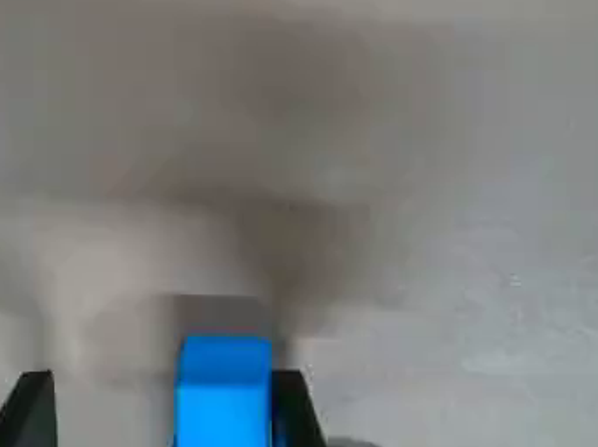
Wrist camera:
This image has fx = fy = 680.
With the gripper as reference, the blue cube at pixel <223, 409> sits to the right.
